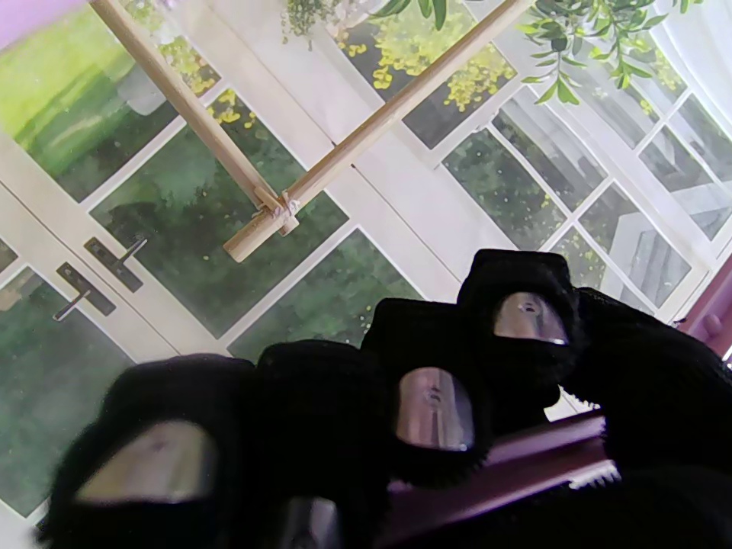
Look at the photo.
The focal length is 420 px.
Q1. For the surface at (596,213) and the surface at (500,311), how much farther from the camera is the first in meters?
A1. The gap is 0.475 m.

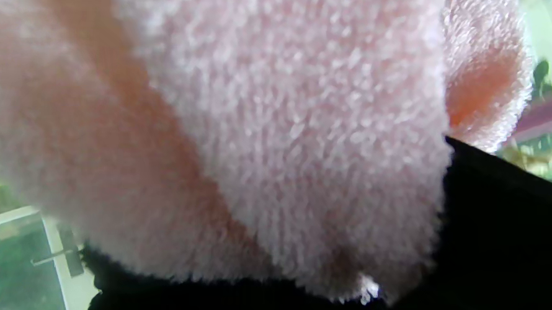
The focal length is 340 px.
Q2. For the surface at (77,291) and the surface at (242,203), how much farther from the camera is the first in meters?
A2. The gap is 0.393 m.

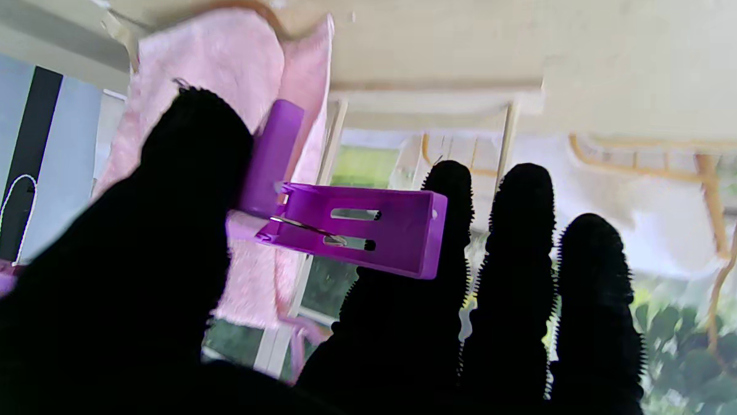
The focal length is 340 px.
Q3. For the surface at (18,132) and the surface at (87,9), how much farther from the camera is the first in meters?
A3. The gap is 0.525 m.

